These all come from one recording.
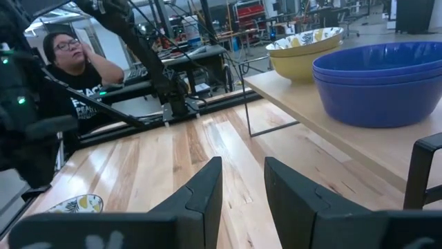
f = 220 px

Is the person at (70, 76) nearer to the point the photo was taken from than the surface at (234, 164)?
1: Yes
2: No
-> 2
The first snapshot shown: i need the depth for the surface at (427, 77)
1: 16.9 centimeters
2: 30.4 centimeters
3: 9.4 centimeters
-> 1
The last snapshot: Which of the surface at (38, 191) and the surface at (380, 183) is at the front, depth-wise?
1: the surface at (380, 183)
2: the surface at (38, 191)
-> 1
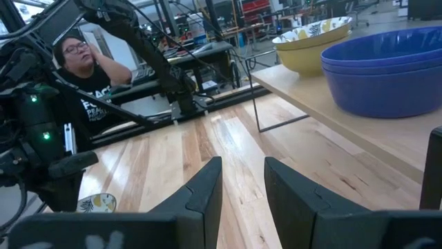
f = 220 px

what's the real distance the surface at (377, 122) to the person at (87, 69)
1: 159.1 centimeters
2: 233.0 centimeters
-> 1
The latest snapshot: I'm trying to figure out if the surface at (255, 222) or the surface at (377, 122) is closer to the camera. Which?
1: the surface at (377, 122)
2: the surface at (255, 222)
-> 1
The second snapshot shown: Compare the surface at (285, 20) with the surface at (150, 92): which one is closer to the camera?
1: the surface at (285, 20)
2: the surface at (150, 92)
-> 2
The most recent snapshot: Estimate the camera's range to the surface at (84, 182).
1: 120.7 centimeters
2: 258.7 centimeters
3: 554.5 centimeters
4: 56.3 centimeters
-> 4
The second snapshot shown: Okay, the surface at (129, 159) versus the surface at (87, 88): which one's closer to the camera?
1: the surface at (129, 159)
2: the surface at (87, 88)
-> 1
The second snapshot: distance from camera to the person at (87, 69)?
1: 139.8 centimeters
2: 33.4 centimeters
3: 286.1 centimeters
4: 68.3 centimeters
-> 1
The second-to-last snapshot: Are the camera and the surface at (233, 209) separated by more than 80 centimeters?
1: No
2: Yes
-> 1
